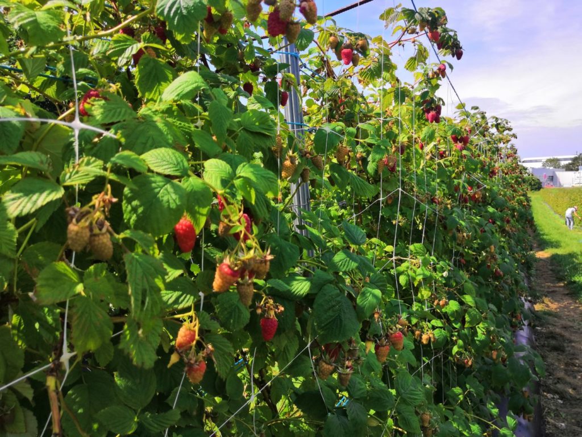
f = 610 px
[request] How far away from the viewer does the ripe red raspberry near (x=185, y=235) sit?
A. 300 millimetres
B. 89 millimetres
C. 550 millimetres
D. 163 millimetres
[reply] C
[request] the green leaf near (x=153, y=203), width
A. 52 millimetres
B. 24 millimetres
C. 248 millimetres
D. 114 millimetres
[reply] A
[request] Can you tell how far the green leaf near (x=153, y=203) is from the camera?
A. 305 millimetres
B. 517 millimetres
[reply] B
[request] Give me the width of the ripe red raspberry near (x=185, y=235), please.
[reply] 19 millimetres
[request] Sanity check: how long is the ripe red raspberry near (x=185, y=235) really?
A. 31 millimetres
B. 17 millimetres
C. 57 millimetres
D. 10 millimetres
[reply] A
